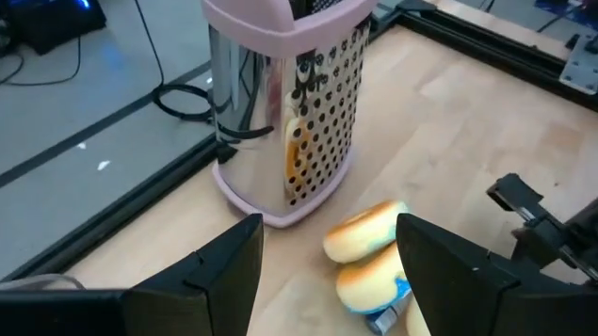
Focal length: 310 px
Q: What's the 3D distance the spot at x=118, y=237 to the spot at x=568, y=106? Tell me briefly.
A: Best guess: 632 mm.
Q: Need to know if the spot at x=118, y=237 is further from the camera than the spot at x=26, y=314.
A: yes
Q: Next, the distance between the spot at x=445, y=242 and the spot at x=570, y=185. Tell me briefly.
A: It's about 413 mm.
Q: What is the true 3D distance from the spot at x=144, y=151 to the spot at x=574, y=52? Tell me briefly.
A: They're about 1492 mm apart.
Q: Estimate the extra distance from the camera to the spot at x=568, y=106 compared with the spot at x=445, y=242. Tell me briefly.
A: Just about 379 mm.
